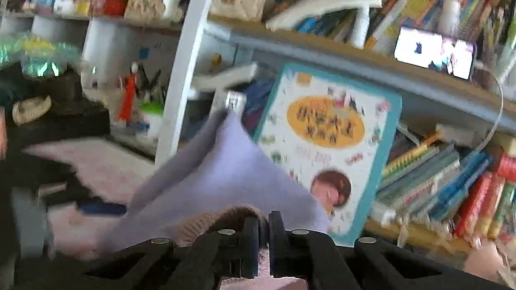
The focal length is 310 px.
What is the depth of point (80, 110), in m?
0.62
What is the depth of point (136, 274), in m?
0.07
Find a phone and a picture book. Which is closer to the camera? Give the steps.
Phone: pixel (447, 55), depth ≈ 45.0 cm
Picture book: pixel (326, 128), depth ≈ 54.1 cm
Compare the depths: 45.0 < 54.1
Closer: phone
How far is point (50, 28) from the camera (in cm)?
91.4
